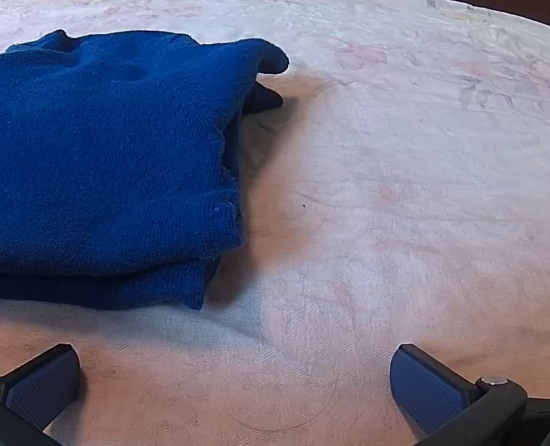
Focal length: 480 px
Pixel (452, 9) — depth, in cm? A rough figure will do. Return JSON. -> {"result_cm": 58}
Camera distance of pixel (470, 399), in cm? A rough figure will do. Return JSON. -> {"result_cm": 8}
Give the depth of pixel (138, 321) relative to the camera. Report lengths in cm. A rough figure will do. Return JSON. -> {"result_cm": 14}
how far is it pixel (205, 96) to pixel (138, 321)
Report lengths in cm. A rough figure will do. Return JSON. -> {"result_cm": 10}
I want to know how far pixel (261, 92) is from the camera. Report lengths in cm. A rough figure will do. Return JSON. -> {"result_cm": 27}
